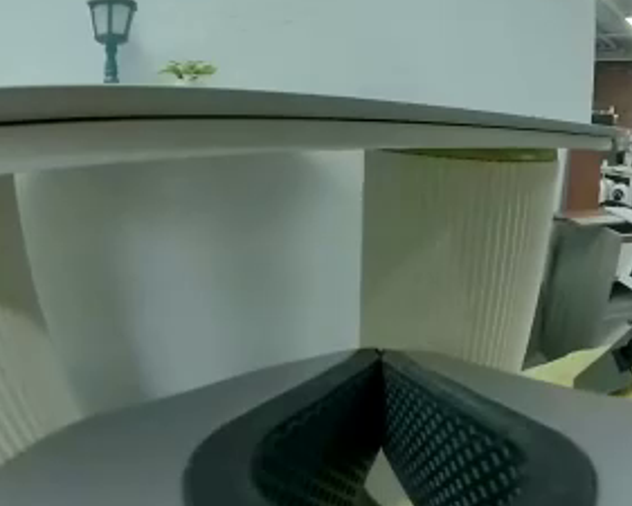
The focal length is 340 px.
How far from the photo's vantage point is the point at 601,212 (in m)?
1.044

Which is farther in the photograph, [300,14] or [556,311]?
[556,311]

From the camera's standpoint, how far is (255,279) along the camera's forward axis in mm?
719

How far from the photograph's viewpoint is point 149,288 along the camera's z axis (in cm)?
63.7

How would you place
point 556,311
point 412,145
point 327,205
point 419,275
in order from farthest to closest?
point 556,311, point 327,205, point 419,275, point 412,145

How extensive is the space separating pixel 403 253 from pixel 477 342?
155 mm

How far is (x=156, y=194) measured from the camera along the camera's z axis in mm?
586

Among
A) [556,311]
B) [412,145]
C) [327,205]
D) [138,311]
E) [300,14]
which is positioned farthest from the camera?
[556,311]

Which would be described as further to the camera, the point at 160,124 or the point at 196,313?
the point at 196,313

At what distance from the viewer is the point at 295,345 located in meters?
0.818

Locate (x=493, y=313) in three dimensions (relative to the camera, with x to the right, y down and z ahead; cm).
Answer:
(21.7, 8.3, 39.0)

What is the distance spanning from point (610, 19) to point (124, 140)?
17.020 feet

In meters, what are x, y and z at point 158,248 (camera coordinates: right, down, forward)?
(-0.287, -0.002, 0.620)

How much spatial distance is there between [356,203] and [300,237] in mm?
149

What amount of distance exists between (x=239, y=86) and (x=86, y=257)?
404 millimetres

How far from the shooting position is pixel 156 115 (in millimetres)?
106

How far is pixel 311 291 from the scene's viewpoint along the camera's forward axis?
78.5cm

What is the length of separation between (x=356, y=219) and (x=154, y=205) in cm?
42.0

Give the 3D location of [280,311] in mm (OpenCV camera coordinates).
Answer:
(-80, 129, 769)

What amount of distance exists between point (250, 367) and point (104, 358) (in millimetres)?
304

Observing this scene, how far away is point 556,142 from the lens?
24.6 centimetres

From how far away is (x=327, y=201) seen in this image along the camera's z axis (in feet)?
2.384

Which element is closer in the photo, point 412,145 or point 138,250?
point 412,145
